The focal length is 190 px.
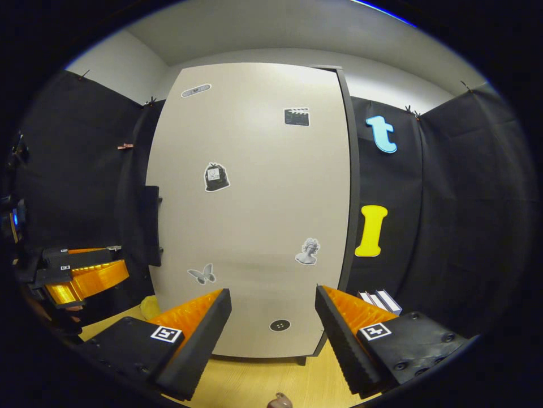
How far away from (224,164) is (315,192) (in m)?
0.15

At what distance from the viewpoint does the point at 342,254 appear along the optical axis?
272 millimetres

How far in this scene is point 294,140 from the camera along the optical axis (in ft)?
0.91

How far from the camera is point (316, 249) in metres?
0.27

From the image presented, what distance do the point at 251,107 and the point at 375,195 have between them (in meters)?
0.75

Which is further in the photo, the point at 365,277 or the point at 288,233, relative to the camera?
the point at 365,277

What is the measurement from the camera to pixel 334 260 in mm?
272

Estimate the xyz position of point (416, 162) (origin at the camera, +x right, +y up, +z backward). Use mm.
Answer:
(802, 264, -744)

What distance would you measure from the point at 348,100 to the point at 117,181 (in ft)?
3.51

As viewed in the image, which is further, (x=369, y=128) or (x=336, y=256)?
(x=369, y=128)

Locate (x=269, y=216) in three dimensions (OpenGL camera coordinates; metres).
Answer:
(-0.003, -0.021, -0.278)

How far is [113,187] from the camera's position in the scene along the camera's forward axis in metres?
0.69

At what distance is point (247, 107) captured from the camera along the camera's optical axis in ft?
0.93

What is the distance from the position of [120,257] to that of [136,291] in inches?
9.42

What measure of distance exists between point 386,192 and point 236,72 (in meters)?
0.85

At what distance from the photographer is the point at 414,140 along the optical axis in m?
0.75

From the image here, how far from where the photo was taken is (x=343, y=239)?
272mm

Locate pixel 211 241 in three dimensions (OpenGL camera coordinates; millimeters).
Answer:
(-101, -70, -284)

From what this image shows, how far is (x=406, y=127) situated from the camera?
75.7 cm

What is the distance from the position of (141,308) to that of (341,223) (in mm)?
754
